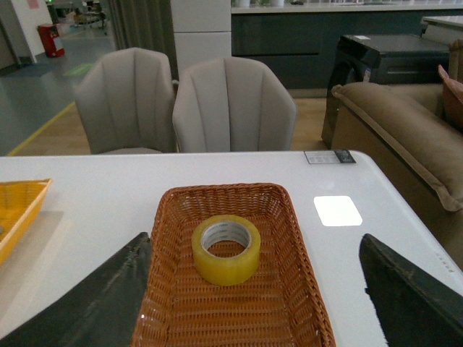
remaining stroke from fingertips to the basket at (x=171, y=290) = 0.21 m
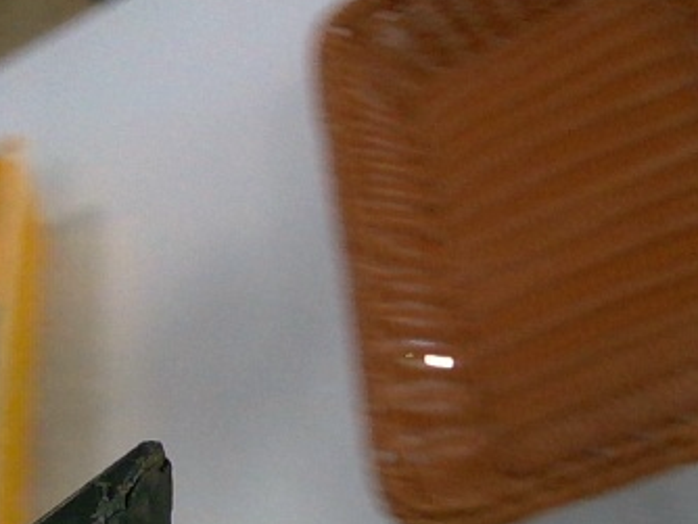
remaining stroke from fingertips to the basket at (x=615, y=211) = 0.31 m
